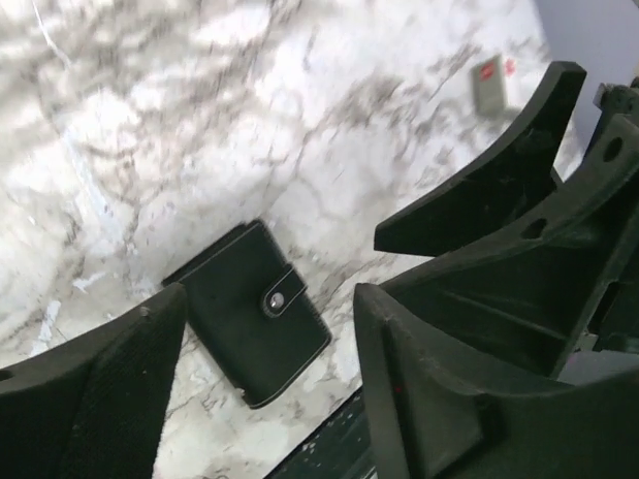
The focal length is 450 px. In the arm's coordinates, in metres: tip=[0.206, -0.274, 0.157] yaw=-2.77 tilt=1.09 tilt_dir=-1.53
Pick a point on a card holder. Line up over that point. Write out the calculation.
Card holder: pixel (260, 329)
Spot straight below the gripper: (145, 292)
Gap right in the image ≈ 0.071 m
Gap up in the image ≈ -0.024 m
Image right, in the arm's axes = (cos(yaw), sin(yaw)) = (cos(-2.77), sin(-2.77)) = (-0.932, -0.363)
Image up, in the arm's axes = (-sin(yaw), cos(yaw)) = (0.363, -0.932)
Move = gap right · image right + gap up · image up = 0.071 · (-0.932, -0.363) + (-0.024) · (0.363, -0.932) = (-0.075, -0.003) m
Target = tip + move = (0.206, -0.274) + (-0.075, -0.003) = (0.131, -0.277) m
Distance to move = √((-0.075)² + (-0.003)²) = 0.075 m
Lined up before moving (within 0.02 m)? 0.075 ≥ 0.02, so no
